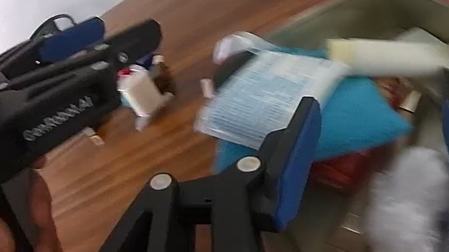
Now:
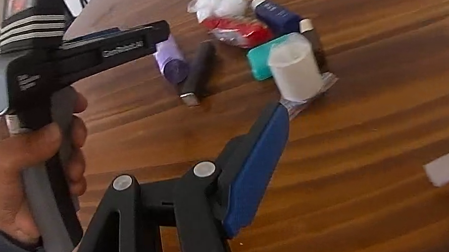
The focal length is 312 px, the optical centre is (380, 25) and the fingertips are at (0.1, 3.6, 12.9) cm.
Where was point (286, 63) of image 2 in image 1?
[128, 87]
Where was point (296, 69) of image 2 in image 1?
[137, 91]
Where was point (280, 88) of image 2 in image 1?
[133, 108]
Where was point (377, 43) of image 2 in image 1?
[206, 62]
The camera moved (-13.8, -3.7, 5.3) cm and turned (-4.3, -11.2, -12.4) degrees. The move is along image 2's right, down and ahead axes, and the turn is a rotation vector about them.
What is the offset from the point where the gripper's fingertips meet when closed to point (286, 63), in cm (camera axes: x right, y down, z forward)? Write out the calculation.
Match in image 1: (128, 87)
Lens distortion: too large to triangulate
Depth ≈ 23.3 cm
Right of the camera ≈ -7.3 cm
Down from the camera ≈ 3.0 cm
Offset = (right, down, depth) - fingertips = (-7.3, 3.0, 23.3) - (0.1, 3.6, 12.9) = (-7.4, -0.6, 10.4) cm
Between the fingers? no
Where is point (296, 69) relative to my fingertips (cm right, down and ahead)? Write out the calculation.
Match in image 1: (137, 91)
Lens distortion: too large to triangulate
Depth ≈ 23.3 cm
Right of the camera ≈ -6.4 cm
Down from the camera ≈ 3.4 cm
Offset = (right, down, depth) - fingertips = (-6.4, 3.4, 23.3) - (0.1, 3.6, 12.9) = (-6.5, -0.2, 10.4) cm
Between the fingers? no
